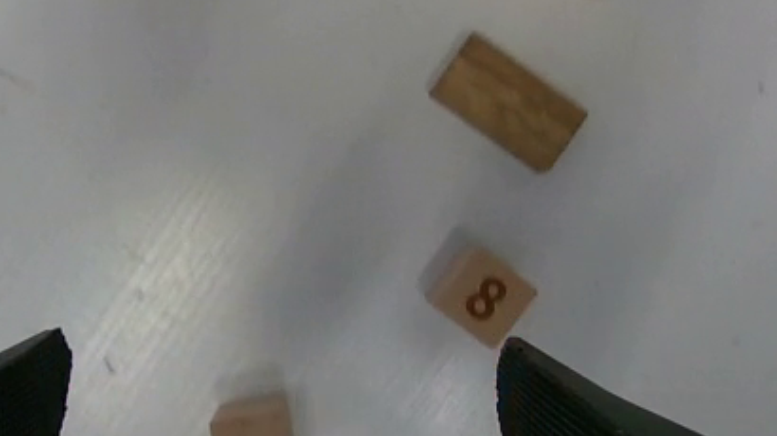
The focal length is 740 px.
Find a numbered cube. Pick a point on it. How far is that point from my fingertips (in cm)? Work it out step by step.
Where the fingertips would meet: at (278, 351), depth: about 14.9 cm
Numbered cube: at (482, 294), depth: about 29.5 cm
Forward = object depth - fingertip depth = 29.5 - 14.9 = 14.6 cm
Right of the fingertips: about 7.5 cm
Down from the fingertips: about -0.5 cm
Total distance = sqrt(forward^2 + right^2 + down^2) = sqrt(14.6^2 + 7.5^2 + (-0.5)^2) = 16.4 cm
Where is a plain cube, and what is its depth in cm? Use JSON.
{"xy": [249, 429], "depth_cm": 29.8}
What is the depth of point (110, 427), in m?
0.327
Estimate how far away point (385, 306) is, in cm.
32.4
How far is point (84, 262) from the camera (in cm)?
32.4
